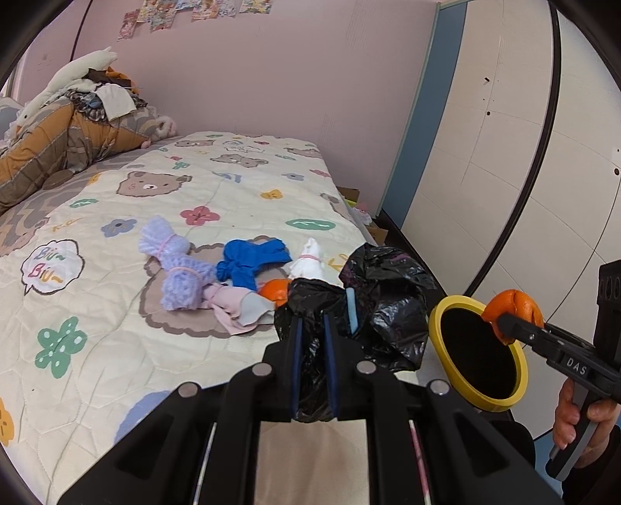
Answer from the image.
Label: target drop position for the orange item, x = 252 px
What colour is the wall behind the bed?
The wall behind the bed is pale pink.

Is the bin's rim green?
No, it's yellow.

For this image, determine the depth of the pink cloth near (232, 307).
10.0 inches

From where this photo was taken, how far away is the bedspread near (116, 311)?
8.7 inches

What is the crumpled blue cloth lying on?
The crumpled blue cloth is lying on the bed.

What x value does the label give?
252 px

